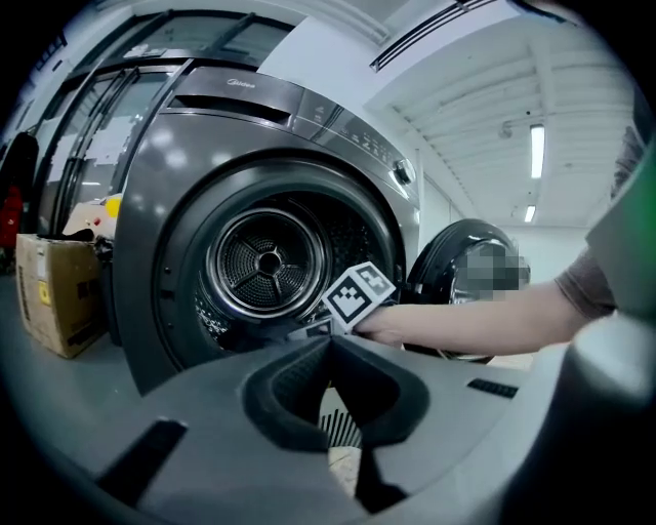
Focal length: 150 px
depth of the spot at pixel [258, 217]
Give it in centimetres. Answer in a sentence.
It's roughly 61.0 cm from the lens.
closer to camera: the spot at pixel [446, 145] or the spot at pixel [321, 163]? Tell me briefly.
The spot at pixel [321, 163].
Quick one: depth of the spot at pixel [275, 165]? Give it in centimetres. Answer in a sentence.
It's about 18.7 cm away.
Guess how far the spot at pixel [306, 256] is from the lens. Give it in centimetres. Answer in a sentence.
It's 74.2 cm away.
What distance is the spot at pixel [379, 157] from the camera at? Give it in centimetres. Tell me briefly.
Estimated at 27.6 cm.
Estimate depth: the spot at pixel [337, 291]. Give it in centimetres. Tell me briefly.
Around 21.9 cm.
